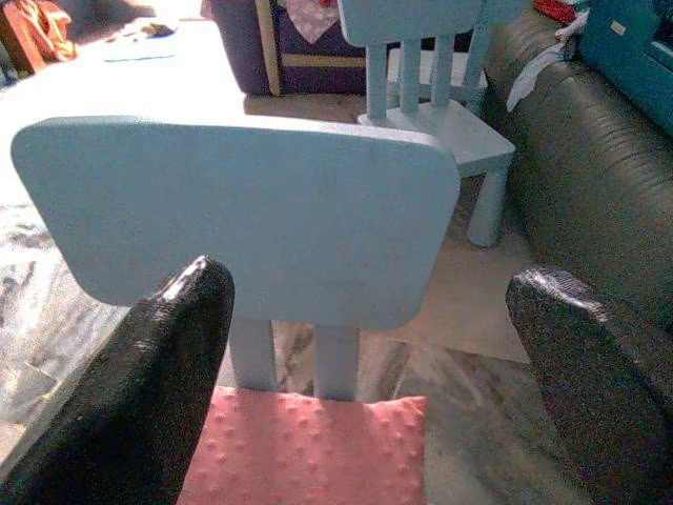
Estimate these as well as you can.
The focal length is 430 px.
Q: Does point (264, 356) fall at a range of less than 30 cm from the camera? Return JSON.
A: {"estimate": false}
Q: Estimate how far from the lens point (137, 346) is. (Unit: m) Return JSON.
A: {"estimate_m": 0.065}
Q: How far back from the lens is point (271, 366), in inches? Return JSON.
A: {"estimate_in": 18.0}
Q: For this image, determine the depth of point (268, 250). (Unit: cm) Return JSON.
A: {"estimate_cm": 36.3}
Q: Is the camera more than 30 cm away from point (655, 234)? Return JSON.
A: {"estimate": true}
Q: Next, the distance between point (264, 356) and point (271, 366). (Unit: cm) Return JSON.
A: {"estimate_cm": 1.7}
